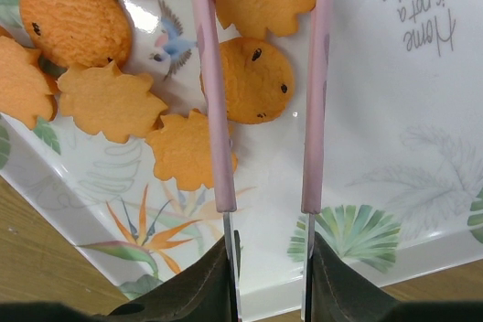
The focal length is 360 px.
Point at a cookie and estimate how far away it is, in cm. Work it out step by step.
Pixel: (72, 18)
Edges: (21, 19), (126, 19)
Apparent size = 126 - 21 = 105 px
Physical size ≈ 4.3 cm
Distance = focal length · physical size / apparent size = 360 · 4.3 / 105 = 14.7 cm
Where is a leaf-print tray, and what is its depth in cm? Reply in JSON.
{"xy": [451, 171], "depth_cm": 19.8}
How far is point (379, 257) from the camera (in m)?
0.236
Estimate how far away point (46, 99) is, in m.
0.154
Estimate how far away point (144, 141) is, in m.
0.170
